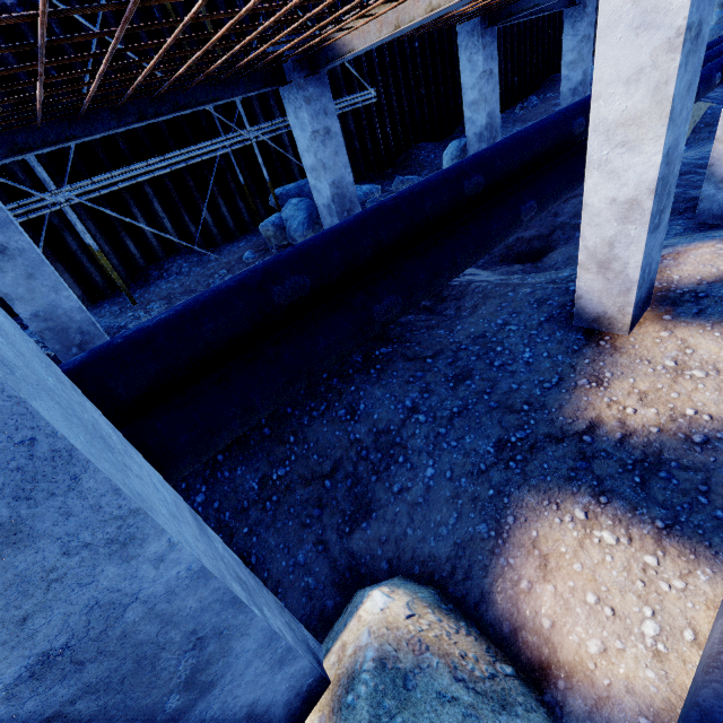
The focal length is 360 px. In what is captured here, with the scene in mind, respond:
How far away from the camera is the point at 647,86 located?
2932 millimetres

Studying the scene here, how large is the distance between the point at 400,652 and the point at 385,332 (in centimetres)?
376

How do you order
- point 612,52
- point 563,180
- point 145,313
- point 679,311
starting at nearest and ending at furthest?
point 612,52
point 679,311
point 563,180
point 145,313

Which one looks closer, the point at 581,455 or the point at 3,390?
the point at 3,390

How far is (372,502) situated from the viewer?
154 inches

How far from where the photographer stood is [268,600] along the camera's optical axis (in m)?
2.12

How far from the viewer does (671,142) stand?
315cm

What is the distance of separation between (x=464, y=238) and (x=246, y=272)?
302cm

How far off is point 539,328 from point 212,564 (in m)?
4.57

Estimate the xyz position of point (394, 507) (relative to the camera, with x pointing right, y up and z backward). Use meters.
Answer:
(0.35, -1.52, -3.75)

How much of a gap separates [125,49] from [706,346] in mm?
5873

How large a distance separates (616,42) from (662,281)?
2.90m

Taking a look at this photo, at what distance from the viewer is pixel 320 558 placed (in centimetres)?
384

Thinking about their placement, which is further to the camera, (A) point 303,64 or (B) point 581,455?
(A) point 303,64

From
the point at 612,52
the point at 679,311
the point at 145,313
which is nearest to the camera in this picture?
the point at 612,52

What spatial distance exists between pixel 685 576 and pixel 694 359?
2155 mm

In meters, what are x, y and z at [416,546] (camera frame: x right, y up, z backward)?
(0.53, -1.78, -3.47)

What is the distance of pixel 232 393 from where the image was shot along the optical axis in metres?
3.47

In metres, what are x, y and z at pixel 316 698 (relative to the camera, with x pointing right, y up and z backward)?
(-0.26, -1.97, -2.11)

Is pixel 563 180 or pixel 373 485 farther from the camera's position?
pixel 563 180

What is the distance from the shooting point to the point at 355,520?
3902mm

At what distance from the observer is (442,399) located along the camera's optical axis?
13.9 ft

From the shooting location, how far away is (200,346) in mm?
3404
